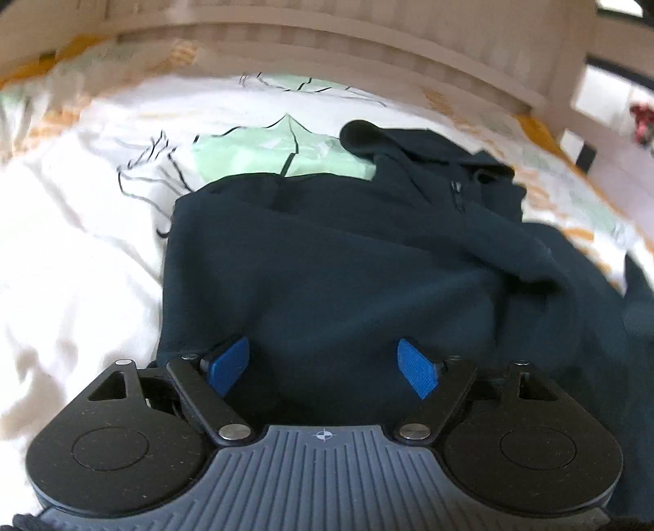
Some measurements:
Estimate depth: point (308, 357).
13.6 cm
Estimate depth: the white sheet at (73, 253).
14.3 cm
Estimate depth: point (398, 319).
15.4 cm
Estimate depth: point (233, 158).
27.1 cm
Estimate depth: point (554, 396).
6.7 cm
